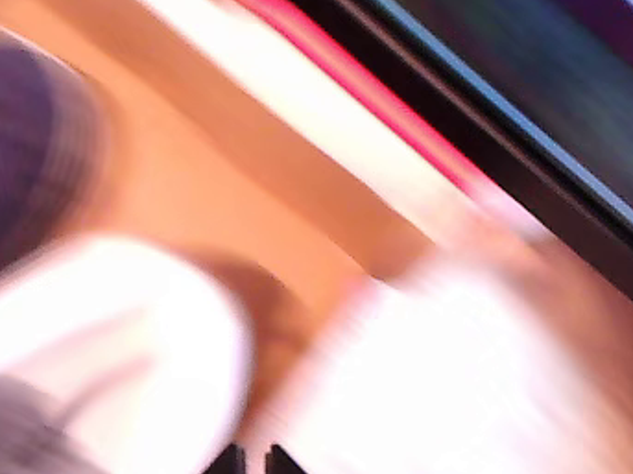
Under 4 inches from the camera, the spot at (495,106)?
no
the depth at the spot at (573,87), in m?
Roughly 0.200 meters.
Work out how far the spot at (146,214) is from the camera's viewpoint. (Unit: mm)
The spot at (146,214) sits about 313 millimeters away.
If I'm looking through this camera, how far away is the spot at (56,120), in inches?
Roughly 11.6 inches.
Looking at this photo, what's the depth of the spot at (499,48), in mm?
It's 203 millimeters away.
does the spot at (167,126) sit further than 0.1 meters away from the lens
yes
